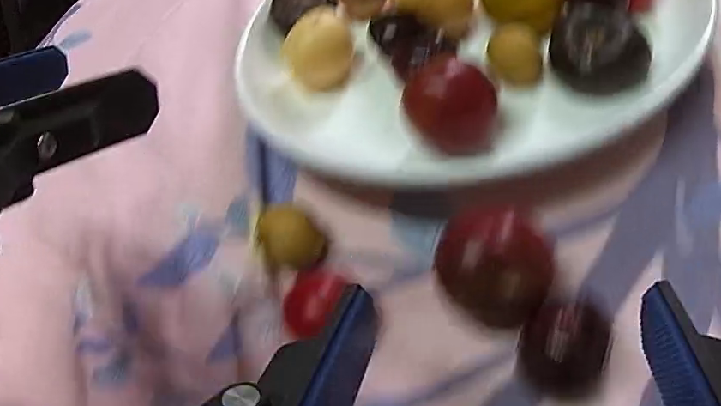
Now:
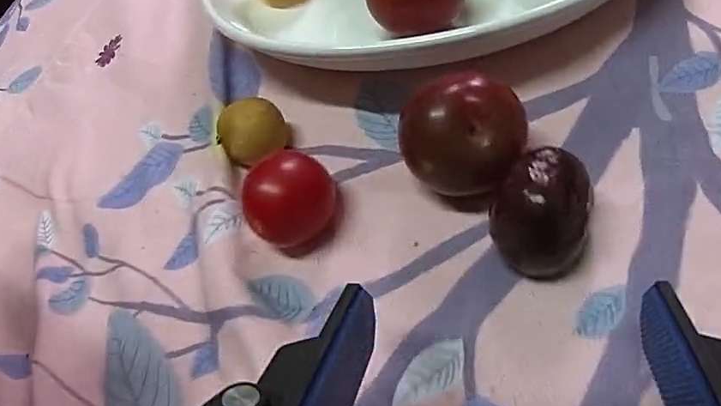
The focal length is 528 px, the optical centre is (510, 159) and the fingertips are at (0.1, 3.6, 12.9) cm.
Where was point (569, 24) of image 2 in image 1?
[601, 150]
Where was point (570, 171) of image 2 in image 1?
[592, 320]
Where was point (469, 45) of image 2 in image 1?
[502, 170]
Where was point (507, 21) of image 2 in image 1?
[540, 147]
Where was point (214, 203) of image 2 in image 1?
[254, 302]
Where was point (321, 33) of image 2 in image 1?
[355, 134]
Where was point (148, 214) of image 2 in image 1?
[187, 300]
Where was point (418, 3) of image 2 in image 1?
[453, 124]
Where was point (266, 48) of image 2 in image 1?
[301, 157]
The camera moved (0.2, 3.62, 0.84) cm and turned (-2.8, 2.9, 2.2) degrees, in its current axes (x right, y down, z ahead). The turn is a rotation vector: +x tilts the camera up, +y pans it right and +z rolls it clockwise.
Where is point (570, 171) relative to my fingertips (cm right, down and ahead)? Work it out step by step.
Same point in image 1: (592, 320)
Lens distortion: small
Without the rotation = (592, 320) rotated by (2.8, -2.9, -2.2) degrees = (569, 289)
Parallax in y = 289 − 171 = 118 px
Pixels from centre = 289 − 159 = 130 px
Depth = (focal length × move down − pixels from centre × move ahead) ÷ parallax = (528 × 3.62 − 130 × 0.84) ÷ 118 = (1911.36 − 109.2) ÷ 118 = 1802.16 ÷ 118 = 15.3 cm
Right of the camera = (x − centre x) × depth ÷ focal length = (570 − 510) × 15.3 ÷ 528 = 1.7 cm
Down from the camera = (y − centre y) × depth ÷ focal length = (171 − 159) × 15.3 ÷ 528 = 0.3 cm
From the fingertips = (right, down, depth) − fingertips = (1.7, 0.3, 15.3) − (0.1, 3.6, 12.9) = (1.6, -3.3, 2.4) cm
Would closing now pinch that exact spot? no
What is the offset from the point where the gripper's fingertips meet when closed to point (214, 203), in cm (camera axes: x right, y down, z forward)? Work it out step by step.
Same point in image 1: (254, 302)
Lens distortion: too large to triangulate
Depth ≈ 17.3 cm
Right of the camera ≈ -10.9 cm
Down from the camera ≈ 1.6 cm
From the fingertips = (right, down, depth) − fingertips = (-10.9, 1.6, 17.3) − (0.1, 3.6, 12.9) = (-11.0, -2.0, 4.4) cm
Would closing now pinch that exact spot? no
